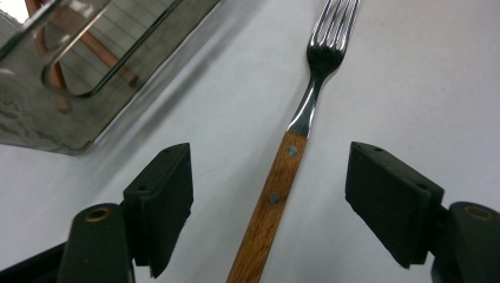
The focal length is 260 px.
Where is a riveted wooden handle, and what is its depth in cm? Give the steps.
Pixel: (249, 263)
Opposite edges: (256, 205), (280, 214)
Span in pixels = √((280 - 256)² + (214 - 205)²) = 26 px
Real span ≈ 1.4 cm
Distance = focal length · real span / span in pixels = 260 · 1.4 / 26 = 14.0 cm
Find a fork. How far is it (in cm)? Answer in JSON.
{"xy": [327, 44], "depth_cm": 16.4}
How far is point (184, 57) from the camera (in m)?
0.165
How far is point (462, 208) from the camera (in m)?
0.065
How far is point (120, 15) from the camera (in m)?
0.168
